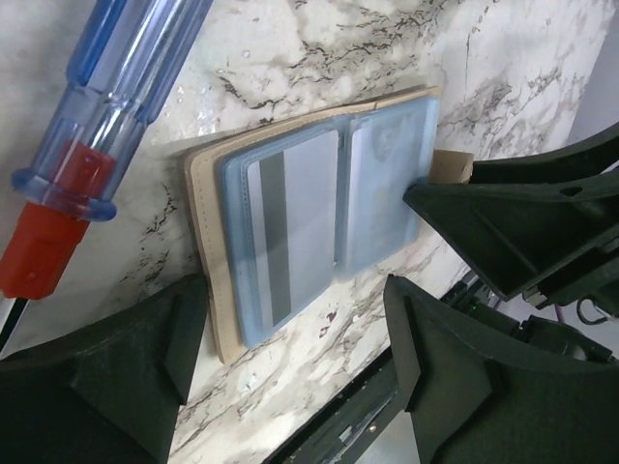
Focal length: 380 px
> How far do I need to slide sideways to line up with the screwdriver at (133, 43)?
3.5 cm left
